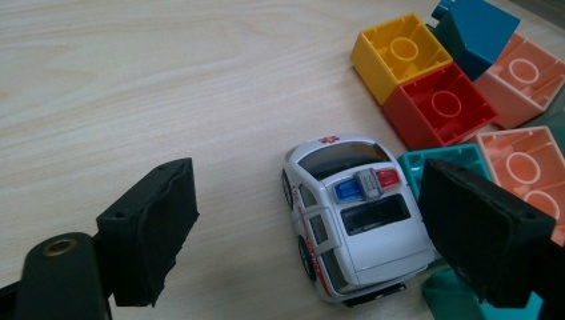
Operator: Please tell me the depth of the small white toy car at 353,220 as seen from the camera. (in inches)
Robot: 3.6
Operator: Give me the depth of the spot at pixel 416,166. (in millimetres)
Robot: 115
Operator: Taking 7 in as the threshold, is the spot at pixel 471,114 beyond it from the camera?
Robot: no
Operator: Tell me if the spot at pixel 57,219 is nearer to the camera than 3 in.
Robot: no
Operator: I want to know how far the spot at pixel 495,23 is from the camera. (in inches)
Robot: 5.0
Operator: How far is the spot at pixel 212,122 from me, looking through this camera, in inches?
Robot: 5.5
